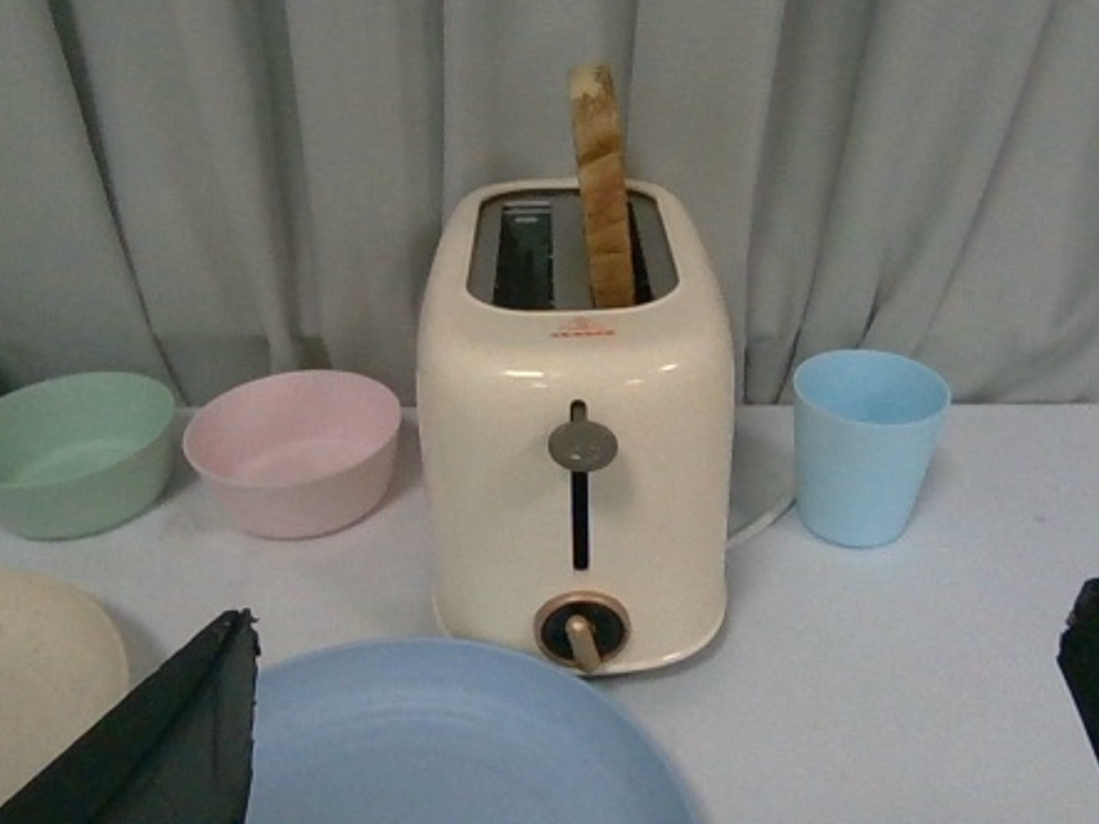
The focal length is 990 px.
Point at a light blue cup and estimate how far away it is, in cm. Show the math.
Position in the image: (867, 475)
Edges: (872, 351), (872, 544)
Span in the image = 544 - 351 = 193 px
True span ≈ 10.1 cm
Distance = focal length * true span / span in the image = 990 * 10.1 / 193 = 51.8 cm
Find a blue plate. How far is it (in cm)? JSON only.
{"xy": [465, 815], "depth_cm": 37.3}
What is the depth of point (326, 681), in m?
0.415
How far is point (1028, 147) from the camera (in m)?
0.514
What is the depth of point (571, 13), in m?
0.482
